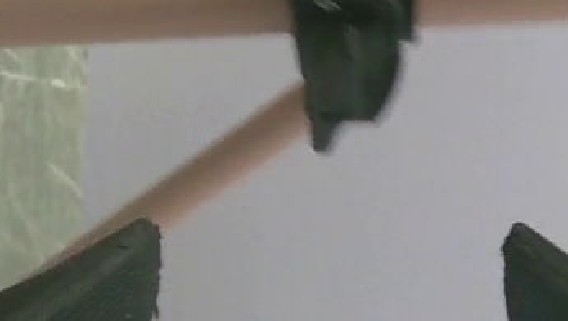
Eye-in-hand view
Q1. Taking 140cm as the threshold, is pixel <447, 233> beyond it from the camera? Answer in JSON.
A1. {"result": false}

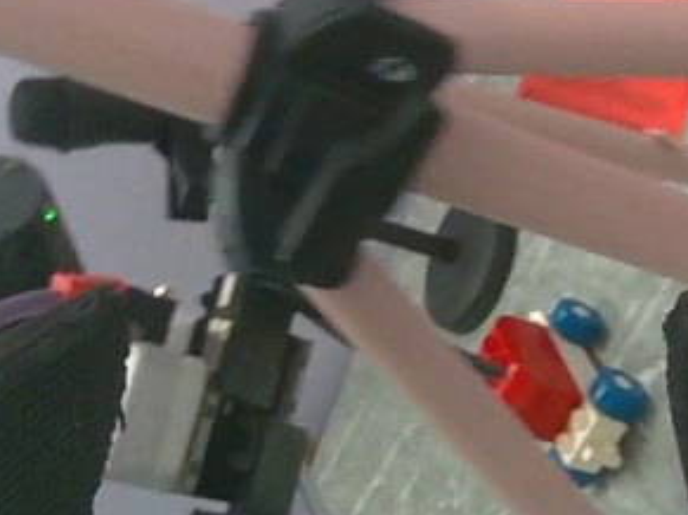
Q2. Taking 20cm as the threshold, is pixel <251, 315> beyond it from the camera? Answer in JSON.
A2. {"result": true}

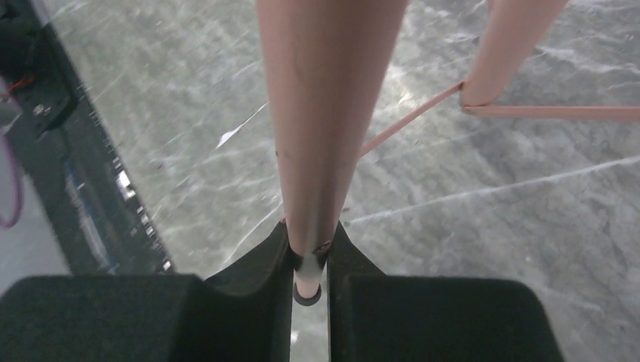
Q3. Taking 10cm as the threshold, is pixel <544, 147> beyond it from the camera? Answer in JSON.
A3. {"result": true}

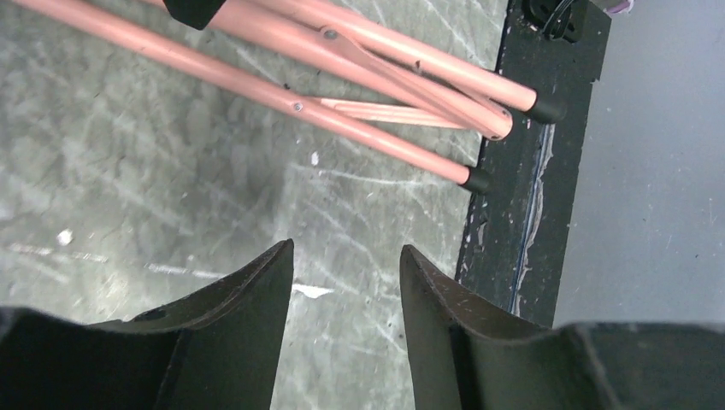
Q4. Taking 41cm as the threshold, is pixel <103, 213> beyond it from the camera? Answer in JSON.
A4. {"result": false}

